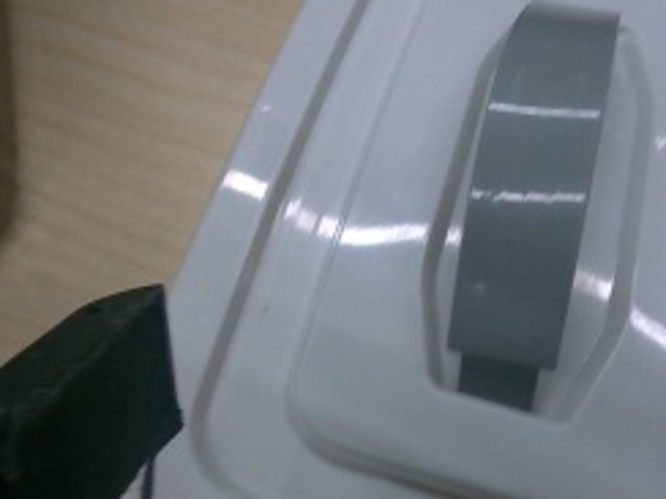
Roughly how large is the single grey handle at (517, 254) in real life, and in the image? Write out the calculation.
Actual size ≈ 9.3 cm
Opposite edges: (491, 399), (560, 18)
Apparent size = sqrt((560 - 491)^2 + (399 - 18)^2) = 387 px
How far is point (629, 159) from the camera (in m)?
0.177
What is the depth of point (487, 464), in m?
0.135
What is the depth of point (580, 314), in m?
0.157
